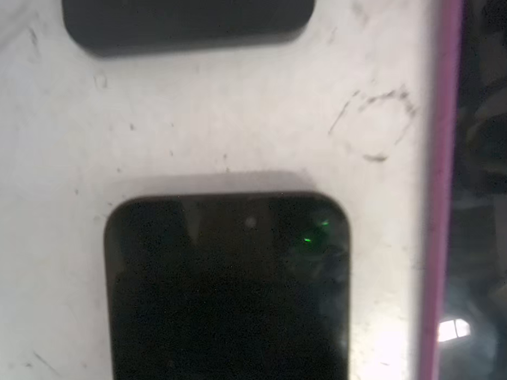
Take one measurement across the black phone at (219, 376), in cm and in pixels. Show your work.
Real size ≈ 7.1 cm
Opposite edges: (113, 376), (346, 376)
Size in the image = 346 - 113 = 233 px
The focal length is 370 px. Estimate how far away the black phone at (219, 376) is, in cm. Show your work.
Depth = focal length · real size / size in the image = 370 · 7.1 / 233 = 11.3 cm
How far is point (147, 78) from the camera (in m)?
0.112
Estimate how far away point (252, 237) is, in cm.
10.6
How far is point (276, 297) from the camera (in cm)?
10.9
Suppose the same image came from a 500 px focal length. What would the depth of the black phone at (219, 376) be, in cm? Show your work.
Depth = focal length · real size / size in the image = 500 · 7.1 / 233 = 15.2 cm
